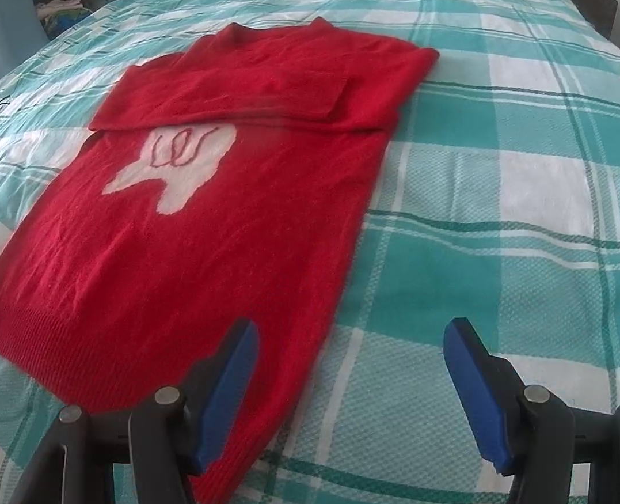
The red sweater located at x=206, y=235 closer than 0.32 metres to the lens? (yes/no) Yes
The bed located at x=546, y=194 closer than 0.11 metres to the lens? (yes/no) No
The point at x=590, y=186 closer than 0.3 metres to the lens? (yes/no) Yes
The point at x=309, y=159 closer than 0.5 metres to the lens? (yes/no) Yes
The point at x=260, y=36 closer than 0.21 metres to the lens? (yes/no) No
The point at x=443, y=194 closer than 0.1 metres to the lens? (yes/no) No
